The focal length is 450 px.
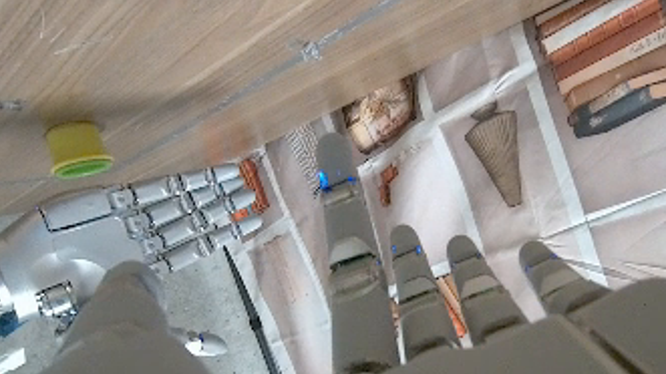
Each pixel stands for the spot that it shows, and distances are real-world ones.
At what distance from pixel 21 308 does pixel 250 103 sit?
0.319 metres

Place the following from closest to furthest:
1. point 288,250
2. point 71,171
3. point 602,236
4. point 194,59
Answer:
1. point 194,59
2. point 71,171
3. point 602,236
4. point 288,250

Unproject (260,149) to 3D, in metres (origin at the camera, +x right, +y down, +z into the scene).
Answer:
(-0.140, -0.064, 0.931)

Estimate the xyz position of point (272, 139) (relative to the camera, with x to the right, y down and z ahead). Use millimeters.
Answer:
(-109, -77, 873)

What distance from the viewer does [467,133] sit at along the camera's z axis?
0.643 m

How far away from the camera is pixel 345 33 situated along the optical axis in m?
0.445

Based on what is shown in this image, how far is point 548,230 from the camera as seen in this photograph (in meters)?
0.584

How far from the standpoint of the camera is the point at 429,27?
0.500 metres

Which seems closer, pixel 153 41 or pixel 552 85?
pixel 153 41

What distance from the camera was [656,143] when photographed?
490 mm

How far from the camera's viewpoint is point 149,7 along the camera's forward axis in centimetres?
31.0

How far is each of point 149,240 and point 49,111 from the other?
0.134 m

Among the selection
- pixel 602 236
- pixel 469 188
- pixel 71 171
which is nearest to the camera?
pixel 71 171

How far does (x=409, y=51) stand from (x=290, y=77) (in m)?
0.152

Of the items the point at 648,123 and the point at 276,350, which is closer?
the point at 648,123

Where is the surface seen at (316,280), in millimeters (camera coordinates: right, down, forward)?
(-29, 175, 890)

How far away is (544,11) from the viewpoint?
0.566 metres

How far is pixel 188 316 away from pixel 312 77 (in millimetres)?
645

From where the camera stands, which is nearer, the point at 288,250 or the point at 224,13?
the point at 224,13

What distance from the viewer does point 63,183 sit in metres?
0.699

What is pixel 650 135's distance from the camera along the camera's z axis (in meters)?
0.493

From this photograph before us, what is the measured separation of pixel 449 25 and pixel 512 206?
0.248m

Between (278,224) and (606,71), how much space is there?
0.632 metres
